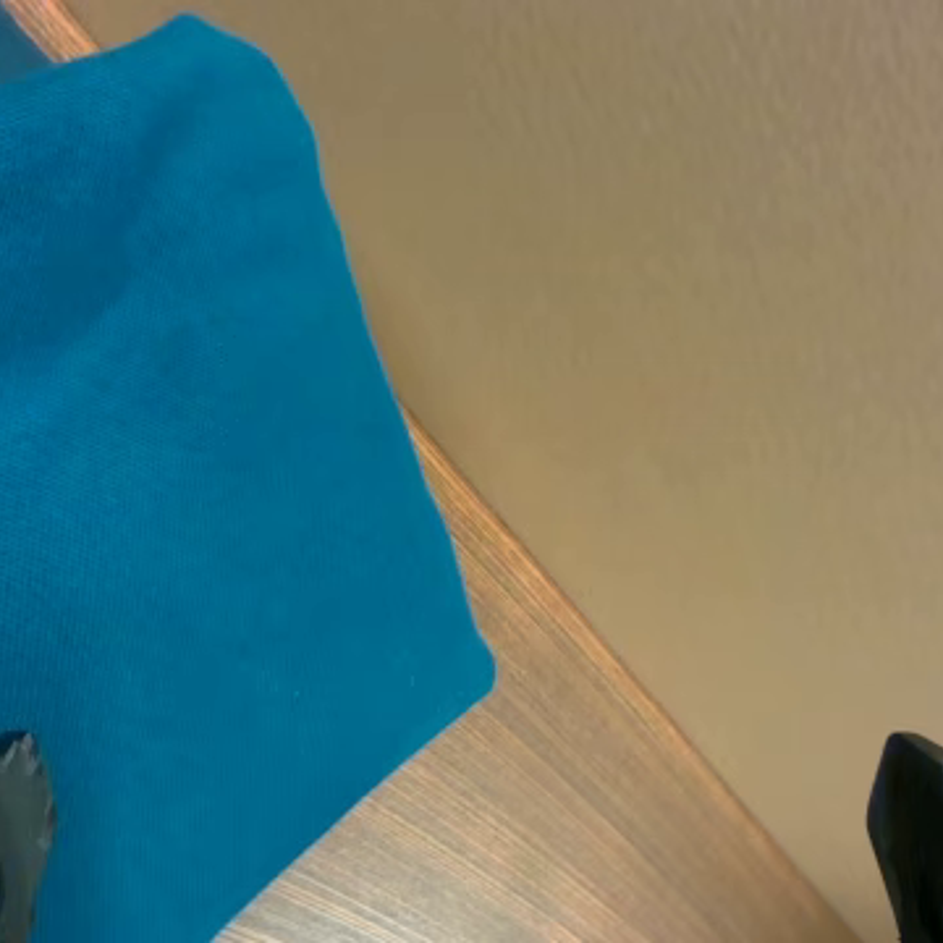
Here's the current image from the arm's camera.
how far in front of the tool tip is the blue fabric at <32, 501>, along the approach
The blue fabric at <32, 501> is 0.071 m ahead.

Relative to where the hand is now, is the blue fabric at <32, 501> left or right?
For the blue fabric at <32, 501>, it's left.

